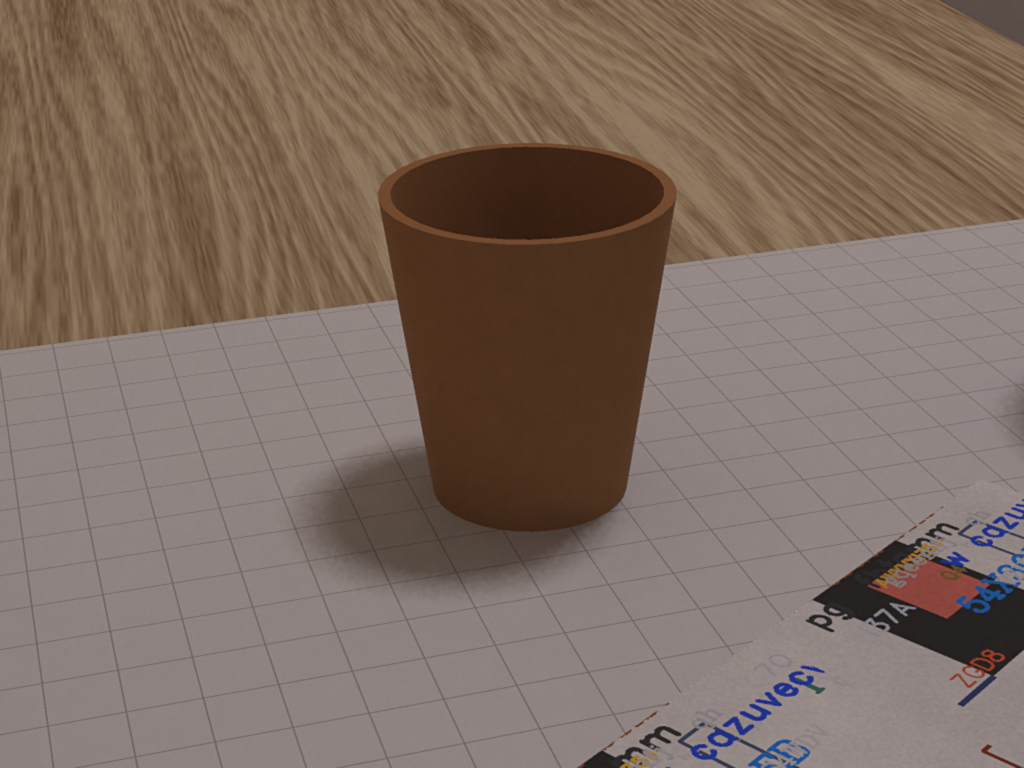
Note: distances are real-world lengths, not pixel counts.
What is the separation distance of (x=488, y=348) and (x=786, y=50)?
468 mm

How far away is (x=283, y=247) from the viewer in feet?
2.11

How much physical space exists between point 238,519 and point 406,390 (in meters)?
0.08

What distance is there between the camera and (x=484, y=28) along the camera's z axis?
2.963 ft

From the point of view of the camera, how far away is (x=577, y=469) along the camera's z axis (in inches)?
18.03

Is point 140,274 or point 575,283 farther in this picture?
point 140,274

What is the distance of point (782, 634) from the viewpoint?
31.7cm

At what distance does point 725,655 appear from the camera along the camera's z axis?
415 mm

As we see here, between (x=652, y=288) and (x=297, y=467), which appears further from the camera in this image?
(x=297, y=467)

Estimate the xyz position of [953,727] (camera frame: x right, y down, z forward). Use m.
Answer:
(0.069, 0.054, 0.293)

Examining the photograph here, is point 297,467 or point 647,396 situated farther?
point 647,396

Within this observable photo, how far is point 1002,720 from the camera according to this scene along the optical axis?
0.29 meters

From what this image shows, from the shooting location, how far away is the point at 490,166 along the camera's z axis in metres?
0.48

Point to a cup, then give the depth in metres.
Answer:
[528,322], 0.432 metres

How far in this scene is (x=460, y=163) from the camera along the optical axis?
480 millimetres

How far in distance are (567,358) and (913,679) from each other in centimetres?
15.4

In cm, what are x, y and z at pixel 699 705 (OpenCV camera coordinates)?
(3.0, 5.2, 29.9)

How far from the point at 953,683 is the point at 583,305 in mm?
155
